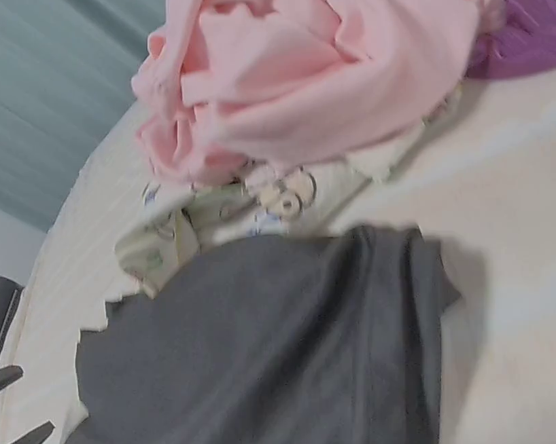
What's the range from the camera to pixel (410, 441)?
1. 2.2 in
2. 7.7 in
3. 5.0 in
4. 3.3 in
4. 3.3 in
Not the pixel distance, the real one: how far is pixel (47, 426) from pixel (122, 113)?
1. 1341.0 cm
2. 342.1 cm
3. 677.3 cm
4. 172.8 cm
4. 172.8 cm
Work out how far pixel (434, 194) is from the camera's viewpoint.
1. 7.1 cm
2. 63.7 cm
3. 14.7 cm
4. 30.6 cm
3. 14.7 cm
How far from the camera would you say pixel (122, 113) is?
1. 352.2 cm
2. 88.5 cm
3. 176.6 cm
3. 176.6 cm
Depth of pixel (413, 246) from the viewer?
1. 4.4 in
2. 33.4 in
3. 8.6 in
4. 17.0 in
1. 4.4 in
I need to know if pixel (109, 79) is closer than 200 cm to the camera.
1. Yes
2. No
1. Yes
